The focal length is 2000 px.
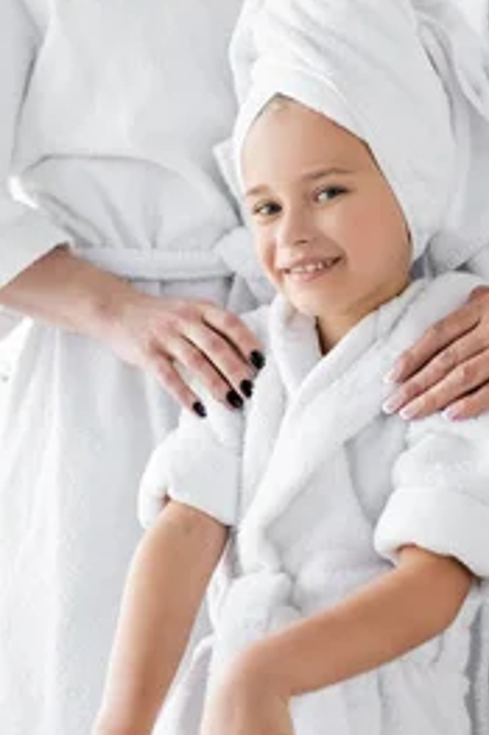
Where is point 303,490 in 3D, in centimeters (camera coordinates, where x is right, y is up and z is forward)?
(4, -9, 141)

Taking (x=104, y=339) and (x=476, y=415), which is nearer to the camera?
(x=476, y=415)

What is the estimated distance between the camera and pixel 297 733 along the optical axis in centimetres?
136

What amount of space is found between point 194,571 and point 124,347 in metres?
0.25

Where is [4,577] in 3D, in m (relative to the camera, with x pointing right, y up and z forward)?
(-0.20, -0.18, 1.74)

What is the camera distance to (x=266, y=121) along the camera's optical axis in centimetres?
143

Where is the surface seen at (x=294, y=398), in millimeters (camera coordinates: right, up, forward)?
(36, -22, 1443)

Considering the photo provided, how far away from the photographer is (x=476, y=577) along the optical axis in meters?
1.35

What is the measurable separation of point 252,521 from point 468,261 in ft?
0.88

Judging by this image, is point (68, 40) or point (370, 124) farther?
point (68, 40)

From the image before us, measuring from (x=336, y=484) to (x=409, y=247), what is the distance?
18cm

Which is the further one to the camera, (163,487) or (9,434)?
(9,434)

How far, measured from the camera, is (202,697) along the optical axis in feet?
4.94

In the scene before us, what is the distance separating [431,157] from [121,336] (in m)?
0.33

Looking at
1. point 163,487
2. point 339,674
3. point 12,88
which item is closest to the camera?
point 339,674

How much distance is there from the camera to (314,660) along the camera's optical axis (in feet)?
4.06

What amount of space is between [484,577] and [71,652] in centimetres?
45

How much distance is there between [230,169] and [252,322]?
0.45ft

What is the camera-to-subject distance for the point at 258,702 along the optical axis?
122 cm

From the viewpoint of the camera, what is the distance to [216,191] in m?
1.67

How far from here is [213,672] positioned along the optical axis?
142cm

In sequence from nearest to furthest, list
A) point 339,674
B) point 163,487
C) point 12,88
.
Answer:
point 339,674, point 163,487, point 12,88

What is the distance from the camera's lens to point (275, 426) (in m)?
1.47
